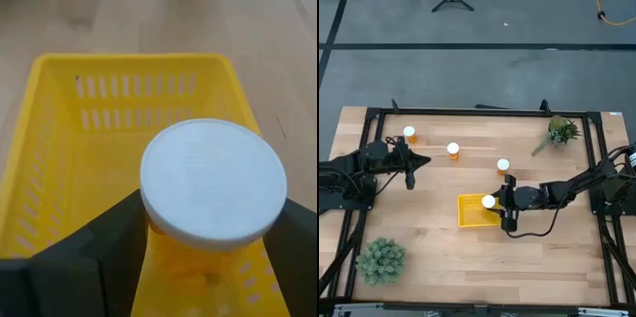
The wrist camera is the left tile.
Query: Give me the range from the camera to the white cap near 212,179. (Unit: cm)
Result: 8.2 centimeters
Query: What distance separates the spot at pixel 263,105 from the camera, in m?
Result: 0.228 meters
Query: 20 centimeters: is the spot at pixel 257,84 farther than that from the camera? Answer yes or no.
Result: yes
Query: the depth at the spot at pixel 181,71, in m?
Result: 0.175 meters
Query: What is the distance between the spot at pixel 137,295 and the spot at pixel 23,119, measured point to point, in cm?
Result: 9.9 centimeters
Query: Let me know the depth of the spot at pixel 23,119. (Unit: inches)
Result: 5.3 inches
